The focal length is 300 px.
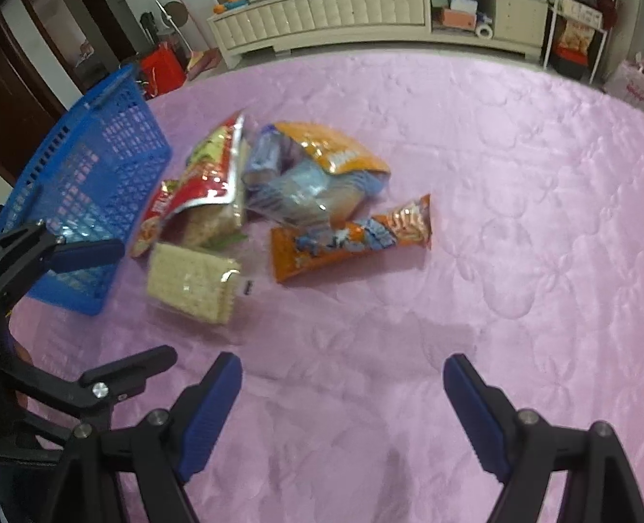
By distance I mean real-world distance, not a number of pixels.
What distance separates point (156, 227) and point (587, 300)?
1.112ft

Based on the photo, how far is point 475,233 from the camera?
170mm

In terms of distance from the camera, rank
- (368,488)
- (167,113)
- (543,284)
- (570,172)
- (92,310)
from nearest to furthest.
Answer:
(368,488) → (543,284) → (570,172) → (92,310) → (167,113)

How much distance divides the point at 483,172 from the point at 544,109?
143mm

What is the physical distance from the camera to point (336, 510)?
11.4cm

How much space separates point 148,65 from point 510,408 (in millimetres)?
2100

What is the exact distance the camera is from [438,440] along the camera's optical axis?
0.121 metres

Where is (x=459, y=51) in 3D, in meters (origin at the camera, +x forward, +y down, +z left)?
(1.030, -1.014, -0.624)

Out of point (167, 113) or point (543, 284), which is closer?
point (543, 284)

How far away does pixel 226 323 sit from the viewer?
0.592ft

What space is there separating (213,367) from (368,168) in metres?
0.161

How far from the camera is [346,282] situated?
0.577 ft

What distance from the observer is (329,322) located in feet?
0.545

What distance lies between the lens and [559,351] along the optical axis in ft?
0.399

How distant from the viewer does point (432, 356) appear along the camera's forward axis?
0.469ft

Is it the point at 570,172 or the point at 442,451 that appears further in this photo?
the point at 570,172

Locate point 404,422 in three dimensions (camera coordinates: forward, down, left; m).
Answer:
(0.130, 0.082, -0.041)

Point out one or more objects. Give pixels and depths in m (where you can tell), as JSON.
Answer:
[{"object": "orange wrapper", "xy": [350, 242], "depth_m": 0.173}, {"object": "cracker pack", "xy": [190, 281], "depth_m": 0.181}, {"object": "basket", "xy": [94, 180]}, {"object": "white sideboard", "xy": [369, 10]}, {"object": "shelf rack", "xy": [576, 16]}, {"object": "table", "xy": [533, 189], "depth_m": 0.173}]
